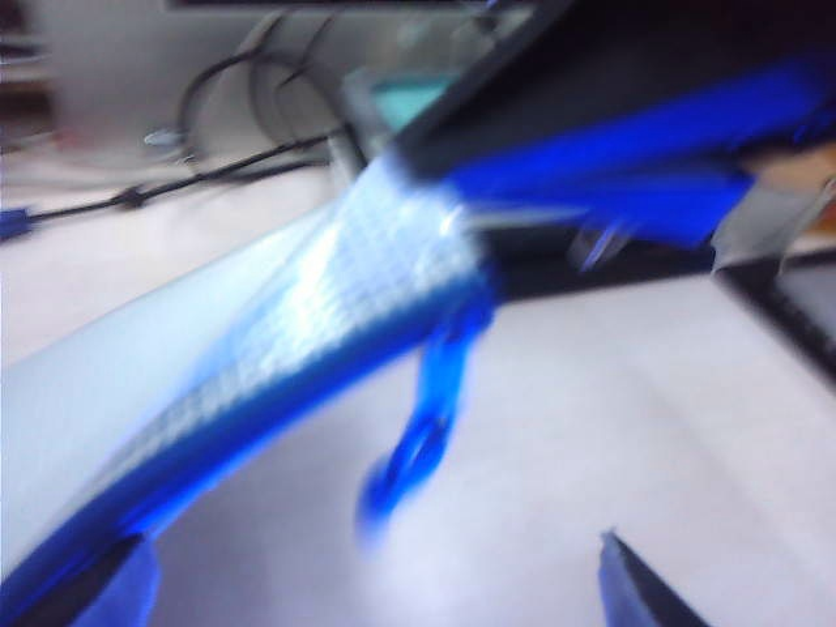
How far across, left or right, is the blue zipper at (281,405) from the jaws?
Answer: For the blue zipper at (281,405): 1.2 cm to the left.
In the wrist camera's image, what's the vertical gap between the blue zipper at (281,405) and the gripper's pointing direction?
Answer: You need 2.6 cm up.
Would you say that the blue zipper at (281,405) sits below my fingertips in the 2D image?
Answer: No.
